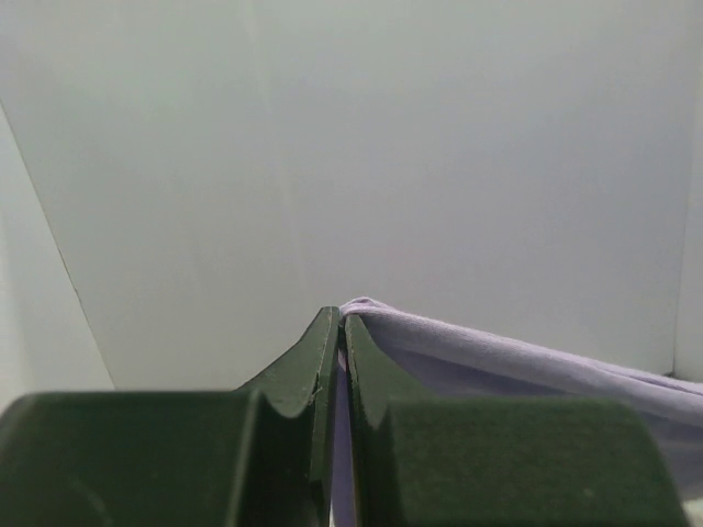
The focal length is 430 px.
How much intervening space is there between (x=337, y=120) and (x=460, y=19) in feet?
0.900

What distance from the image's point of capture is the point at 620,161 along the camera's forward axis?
850 millimetres

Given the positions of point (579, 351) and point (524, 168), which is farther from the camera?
point (579, 351)

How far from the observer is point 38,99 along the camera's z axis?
64.9 cm

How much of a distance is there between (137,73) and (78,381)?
0.493 metres

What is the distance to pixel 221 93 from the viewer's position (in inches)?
27.53

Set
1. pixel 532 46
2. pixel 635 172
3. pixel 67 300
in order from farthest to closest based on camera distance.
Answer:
pixel 635 172 → pixel 532 46 → pixel 67 300

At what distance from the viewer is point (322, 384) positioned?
0.275ft

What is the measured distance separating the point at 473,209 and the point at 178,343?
0.612 meters

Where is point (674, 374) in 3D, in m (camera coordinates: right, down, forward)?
(0.799, 0.259, 1.024)

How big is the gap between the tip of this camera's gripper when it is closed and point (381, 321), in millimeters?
18

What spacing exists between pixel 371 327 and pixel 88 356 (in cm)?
74.4

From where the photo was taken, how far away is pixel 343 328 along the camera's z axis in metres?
0.124

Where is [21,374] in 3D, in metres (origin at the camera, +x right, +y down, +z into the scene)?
(-0.407, 0.136, 0.539)

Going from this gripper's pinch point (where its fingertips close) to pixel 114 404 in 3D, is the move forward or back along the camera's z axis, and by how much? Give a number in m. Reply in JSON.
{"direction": "back", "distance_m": 0.116}

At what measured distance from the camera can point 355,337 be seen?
4.44 inches

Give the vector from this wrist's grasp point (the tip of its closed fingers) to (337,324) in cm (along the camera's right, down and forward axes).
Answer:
(0.0, -0.1, -2.2)

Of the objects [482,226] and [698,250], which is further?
[698,250]

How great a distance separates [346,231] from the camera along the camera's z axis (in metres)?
0.799

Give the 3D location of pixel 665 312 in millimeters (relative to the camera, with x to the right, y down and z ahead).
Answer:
(734, 102, 969)

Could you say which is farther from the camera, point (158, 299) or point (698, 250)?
point (698, 250)

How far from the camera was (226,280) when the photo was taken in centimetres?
78.2

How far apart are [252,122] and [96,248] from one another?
0.337 meters

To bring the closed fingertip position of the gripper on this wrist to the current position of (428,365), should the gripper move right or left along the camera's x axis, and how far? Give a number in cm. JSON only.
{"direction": "right", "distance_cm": 3.0}

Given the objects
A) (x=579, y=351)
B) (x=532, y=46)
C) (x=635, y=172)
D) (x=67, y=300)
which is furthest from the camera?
(x=579, y=351)

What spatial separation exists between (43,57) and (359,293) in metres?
0.635

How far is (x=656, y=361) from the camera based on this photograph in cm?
100.4
